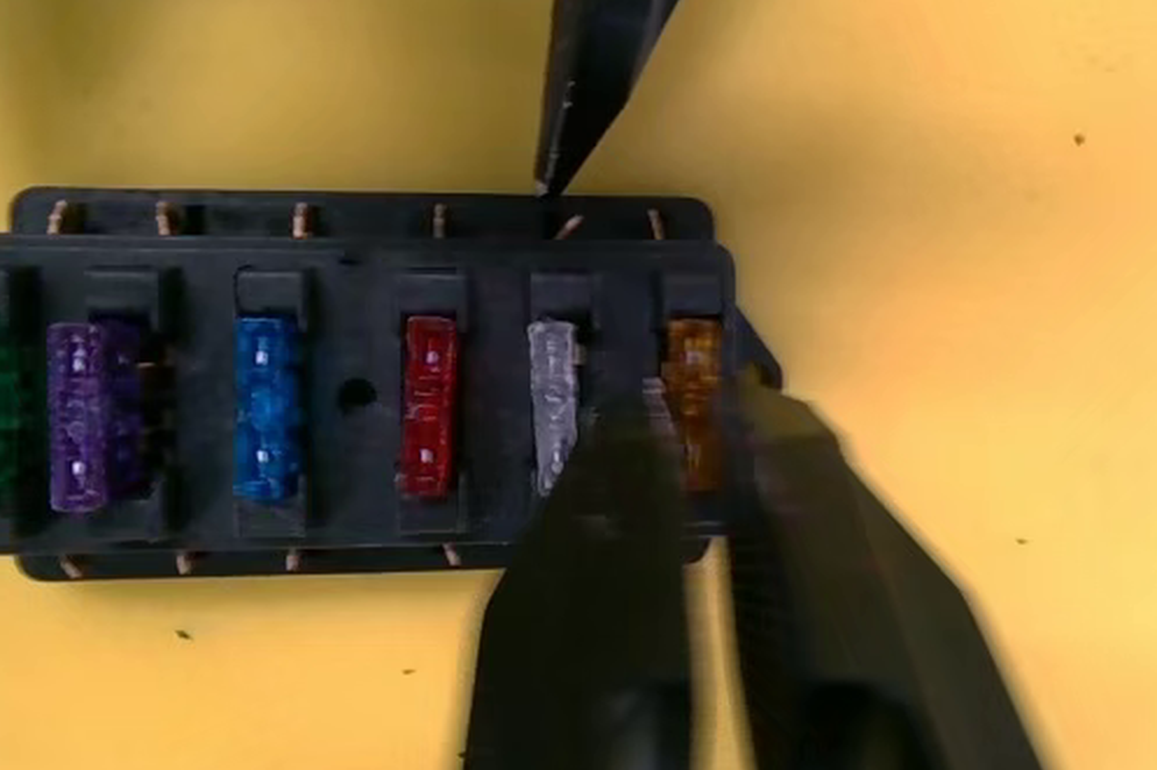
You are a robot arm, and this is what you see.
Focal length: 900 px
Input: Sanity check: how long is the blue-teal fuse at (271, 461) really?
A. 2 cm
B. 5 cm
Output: A.
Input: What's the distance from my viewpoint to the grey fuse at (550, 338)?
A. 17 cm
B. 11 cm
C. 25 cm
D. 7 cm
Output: B.
